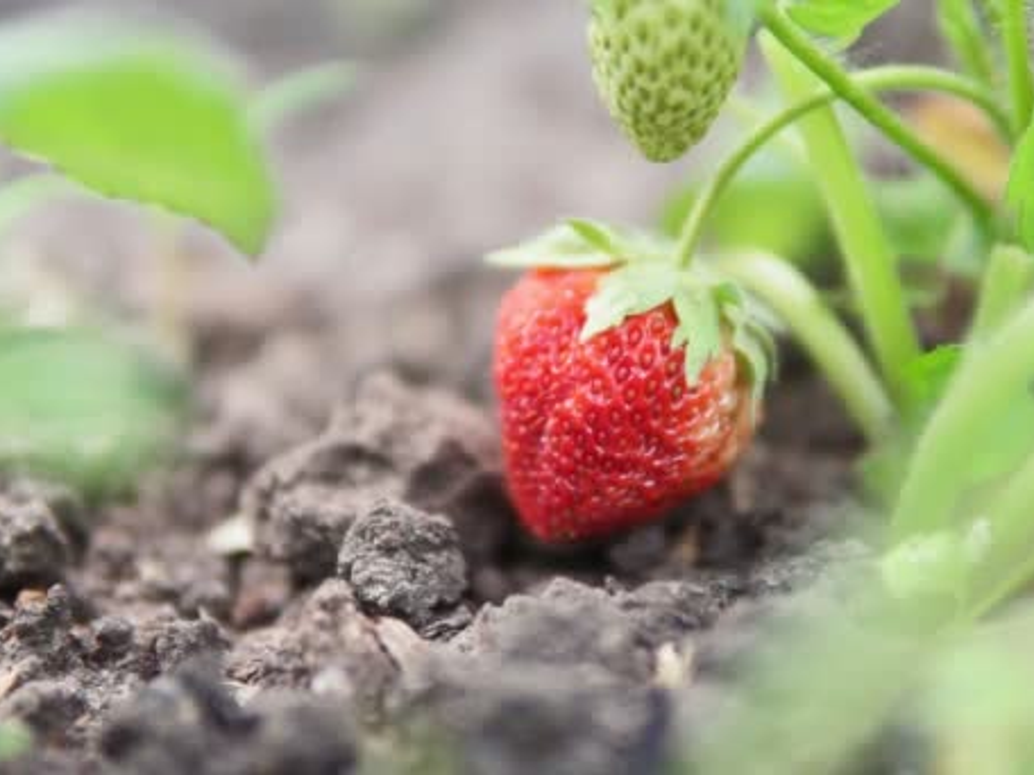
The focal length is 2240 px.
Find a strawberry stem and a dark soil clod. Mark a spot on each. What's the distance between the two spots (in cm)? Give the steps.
Strawberry stem: at (858, 236), depth ≈ 30.9 cm
Dark soil clod: at (373, 472), depth ≈ 31.1 cm
Difference across the image ≈ 7.4 cm
Depth difference = 31.1 - 30.9 = 0.2 cm
Total distance = sqrt(difference across the image^2 + depth difference^2) = sqrt(7.4^2 + 0.2^2) = 7.4 cm
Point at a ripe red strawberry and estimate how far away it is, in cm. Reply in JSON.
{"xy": [608, 411], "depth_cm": 28.9}
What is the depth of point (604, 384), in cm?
28.9
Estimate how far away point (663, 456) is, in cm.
29.2
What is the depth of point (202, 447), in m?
0.35
